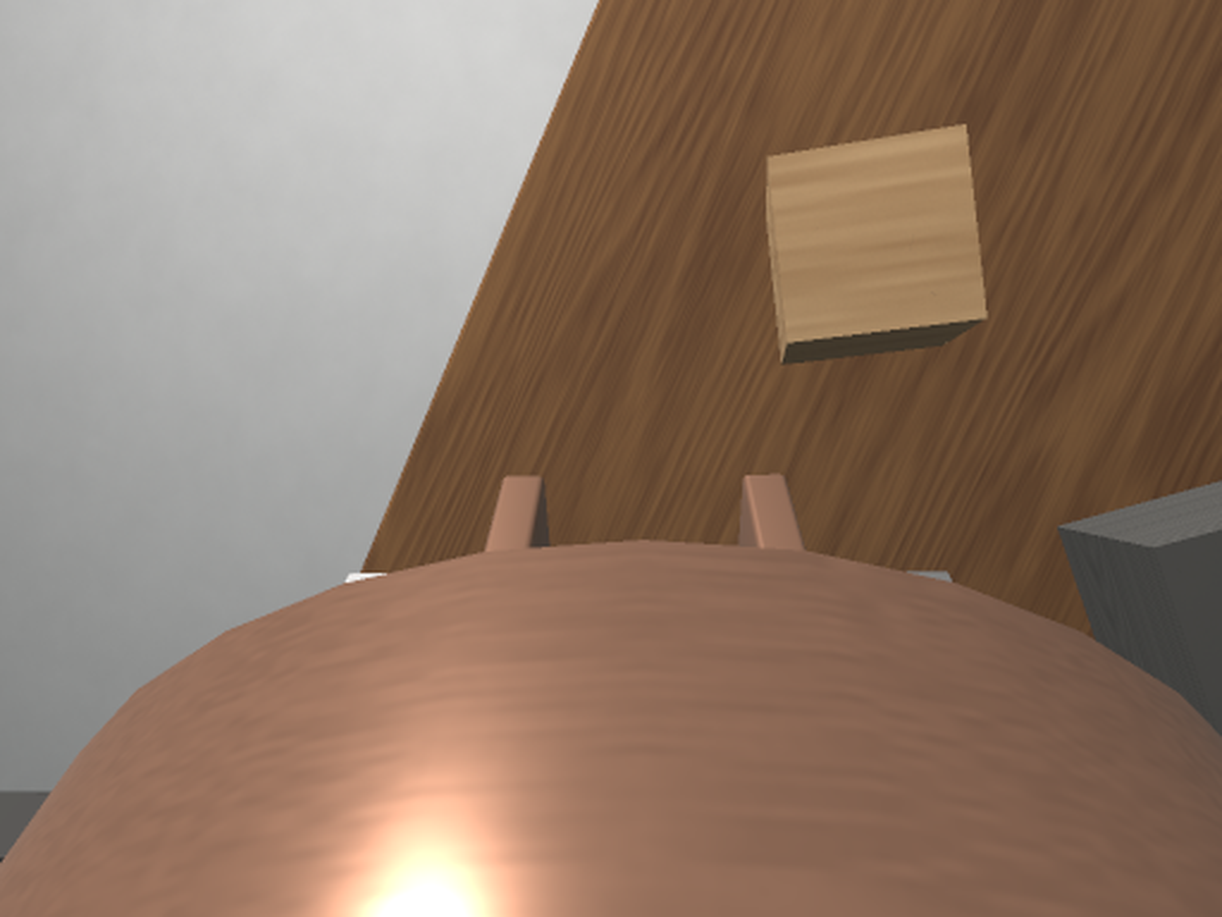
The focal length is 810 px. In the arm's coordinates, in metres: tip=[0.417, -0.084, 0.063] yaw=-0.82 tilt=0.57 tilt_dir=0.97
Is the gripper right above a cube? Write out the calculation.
Cube: pixel (874, 247)
Where the gripper would land: (708, 485)
Error right in the picture ≈ 0.043 m
Error up in the picture ≈ 0.060 m
Picture right, in the arm's axes = (cos(yaw), sin(yaw)) = (cos(-0.82), sin(-0.82)) = (0.682, -0.731)
Picture up, in the arm's axes = (-sin(yaw), cos(yaw)) = (0.731, 0.682)
Move = error right × picture right + error up × picture up = 0.043 × (0.682, -0.731) + 0.060 × (0.731, 0.682) = (0.073, 0.009) m
New position = tip + move = (0.417, -0.084) + (0.073, 0.009) = (0.490, -0.075) m
Distance to move = √(0.073² + 0.009²) = 0.074 m
Lined up (within 0.02 m)? 0.074 ≥ 0.02, so no
